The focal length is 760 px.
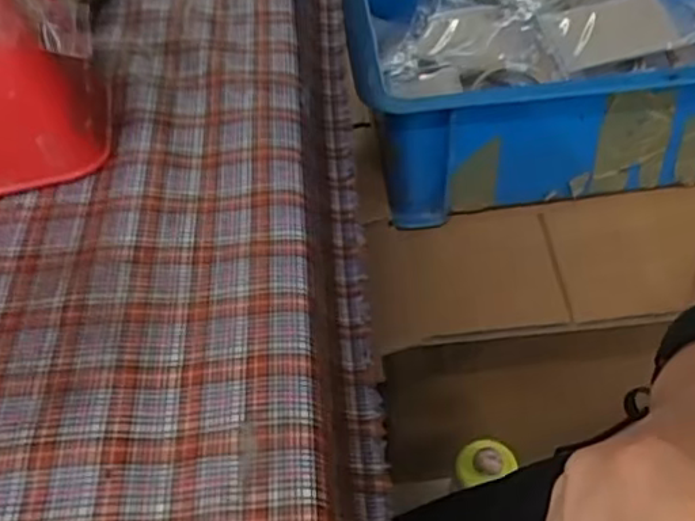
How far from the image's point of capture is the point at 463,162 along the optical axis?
682 mm

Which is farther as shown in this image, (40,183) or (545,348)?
(545,348)

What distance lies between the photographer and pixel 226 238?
276 millimetres

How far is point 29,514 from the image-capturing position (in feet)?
0.707

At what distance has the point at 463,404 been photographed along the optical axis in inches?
33.62

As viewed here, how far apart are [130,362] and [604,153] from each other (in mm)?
559

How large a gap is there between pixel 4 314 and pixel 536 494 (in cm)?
36.6

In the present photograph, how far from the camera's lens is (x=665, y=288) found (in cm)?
64.8

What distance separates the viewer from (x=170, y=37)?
348mm

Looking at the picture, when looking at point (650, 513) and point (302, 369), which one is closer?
point (650, 513)

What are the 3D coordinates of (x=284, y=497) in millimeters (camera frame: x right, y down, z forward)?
(-17, 65, 214)

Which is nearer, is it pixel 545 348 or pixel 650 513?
pixel 650 513

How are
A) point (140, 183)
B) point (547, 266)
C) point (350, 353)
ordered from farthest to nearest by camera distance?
point (547, 266), point (350, 353), point (140, 183)

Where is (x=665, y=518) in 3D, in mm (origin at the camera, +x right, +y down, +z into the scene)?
(83, 67, 195)

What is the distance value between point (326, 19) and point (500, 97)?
18.1 centimetres

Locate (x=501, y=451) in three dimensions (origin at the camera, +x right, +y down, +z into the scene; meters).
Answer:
(0.170, 0.210, 0.835)

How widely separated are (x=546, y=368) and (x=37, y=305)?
619mm

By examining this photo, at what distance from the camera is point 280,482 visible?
217 mm

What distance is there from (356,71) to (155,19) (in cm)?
29.5

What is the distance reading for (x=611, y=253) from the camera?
0.689m

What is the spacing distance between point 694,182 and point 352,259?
1.641 feet

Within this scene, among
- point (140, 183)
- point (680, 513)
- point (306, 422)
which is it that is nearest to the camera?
point (680, 513)

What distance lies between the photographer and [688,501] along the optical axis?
0.643ft
